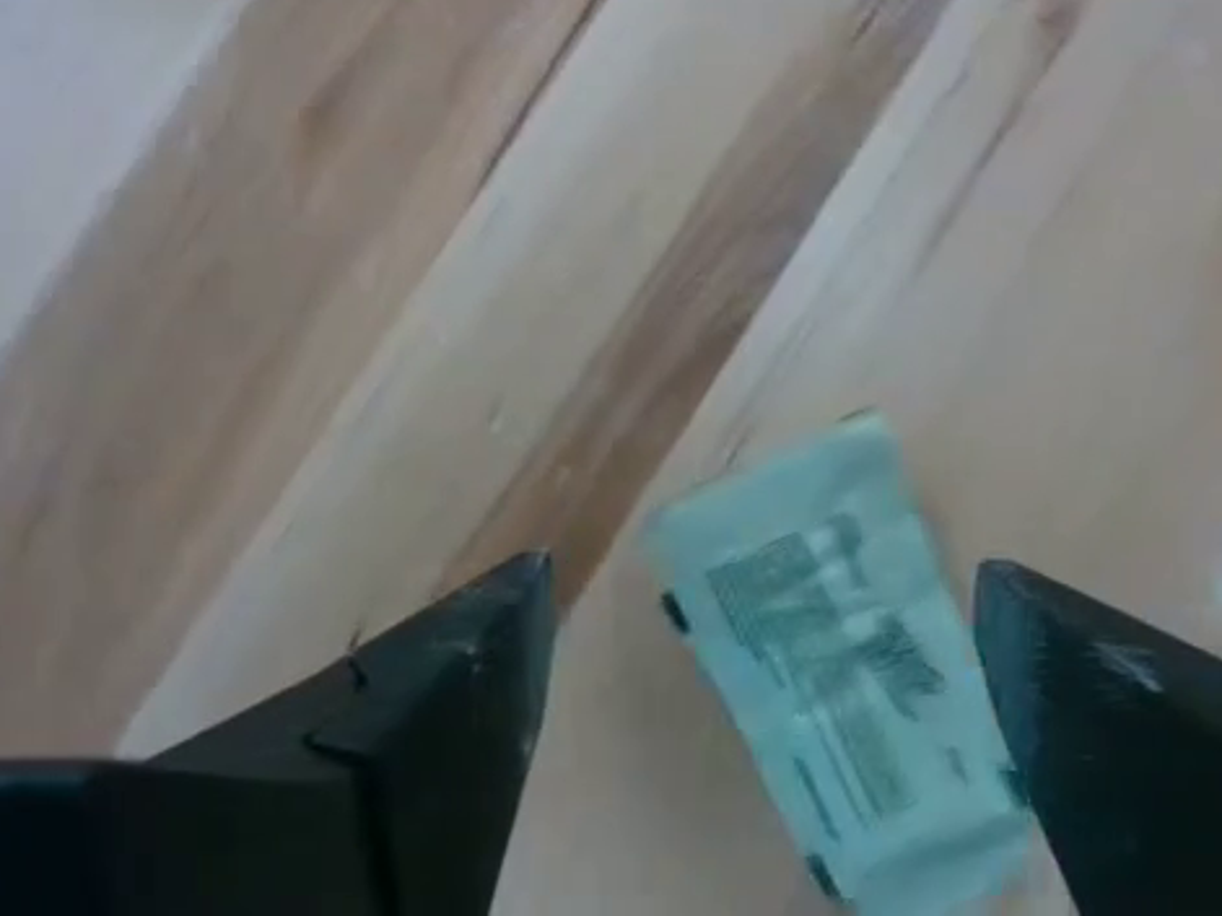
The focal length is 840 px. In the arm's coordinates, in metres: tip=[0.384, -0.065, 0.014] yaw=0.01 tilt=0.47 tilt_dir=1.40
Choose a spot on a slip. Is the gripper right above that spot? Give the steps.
Slip: pixel (847, 662)
Where the gripper would land: (767, 601)
Error right in the picture ~ 0.012 m
Error up in the picture ~ -0.009 m
Picture right, in the arm's axes = (cos(yaw), sin(yaw)) = (cos(0.01), sin(0.01)) = (1.000, 0.010)
Picture up, in the arm's axes = (-sin(yaw), cos(yaw)) = (-0.010, 1.000)
Move = error right * picture right + error up * picture up = 0.012 * (1.000, 0.010) + (-0.009) * (-0.010, 1.000) = (0.012, -0.009) m
New position = tip + move = (0.384, -0.065) + (0.012, -0.009) = (0.396, -0.074) m
Distance to move = sqrt(0.012**2 + (-0.009)**2) = 0.015 m
Lined up (within 0.02 m)? 0.015 < 0.02, so yes
